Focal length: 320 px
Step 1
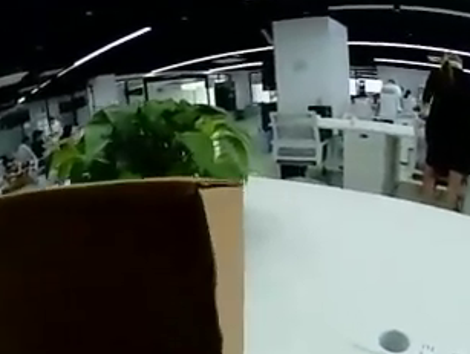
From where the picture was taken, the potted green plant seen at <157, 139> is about 0.5 meters away.
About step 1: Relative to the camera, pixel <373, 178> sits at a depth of 2.9 meters.
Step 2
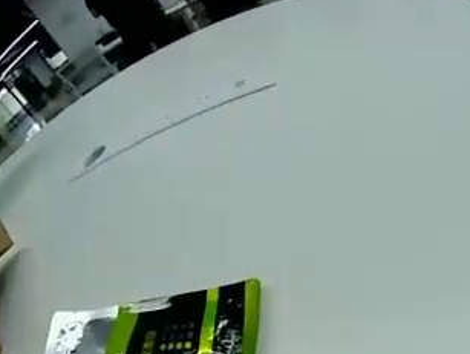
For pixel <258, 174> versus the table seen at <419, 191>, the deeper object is pixel <258, 174>.
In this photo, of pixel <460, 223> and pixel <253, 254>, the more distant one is pixel <253, 254>.
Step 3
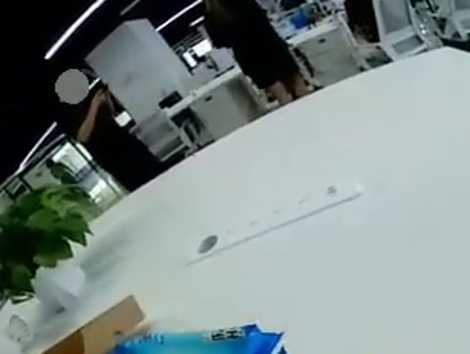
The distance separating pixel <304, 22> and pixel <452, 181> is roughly 5.4 meters.
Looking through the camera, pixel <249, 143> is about 0.9 meters away.
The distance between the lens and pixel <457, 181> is 0.3 meters.
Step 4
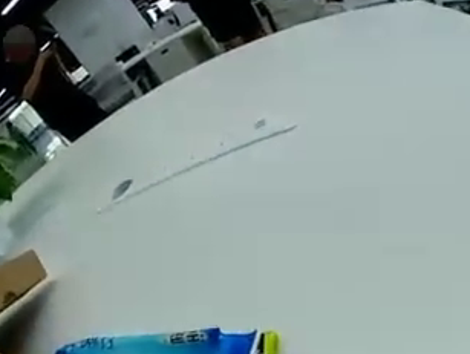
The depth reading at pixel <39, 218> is 0.6 meters.
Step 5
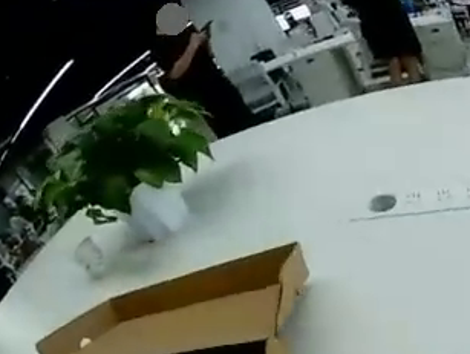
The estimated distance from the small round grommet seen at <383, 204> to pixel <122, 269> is 0.5 meters.
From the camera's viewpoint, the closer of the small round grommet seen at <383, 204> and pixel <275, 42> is the small round grommet seen at <383, 204>.
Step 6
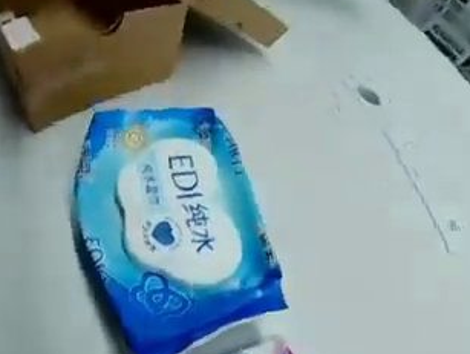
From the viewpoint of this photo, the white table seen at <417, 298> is 0.3 meters away.
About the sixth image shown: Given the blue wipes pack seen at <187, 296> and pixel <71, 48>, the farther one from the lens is pixel <71, 48>.
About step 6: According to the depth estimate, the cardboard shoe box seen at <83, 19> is 0.4 meters from the camera.
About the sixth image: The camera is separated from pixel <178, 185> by 0.2 meters.
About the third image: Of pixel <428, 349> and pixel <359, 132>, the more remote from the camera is pixel <359, 132>.
